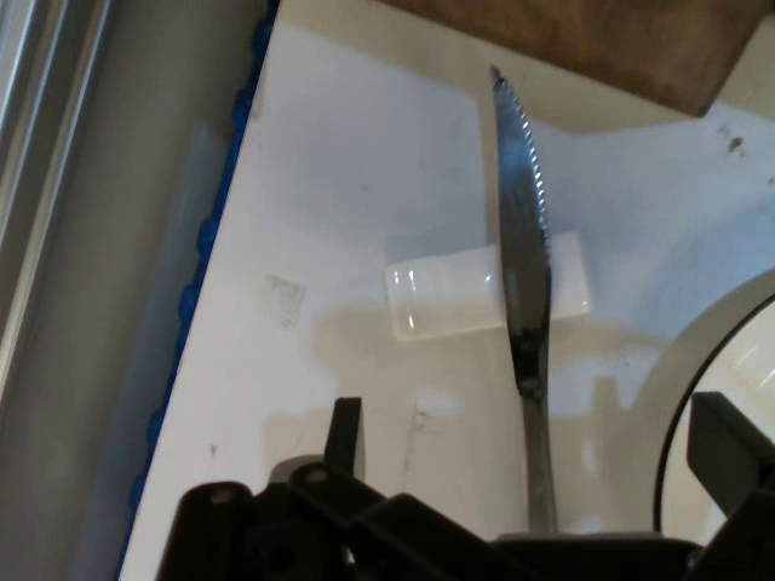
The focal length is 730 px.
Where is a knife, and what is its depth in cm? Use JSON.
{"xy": [526, 271], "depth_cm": 25.9}
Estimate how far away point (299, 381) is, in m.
0.300
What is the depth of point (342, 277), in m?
0.298
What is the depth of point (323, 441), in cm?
29.6
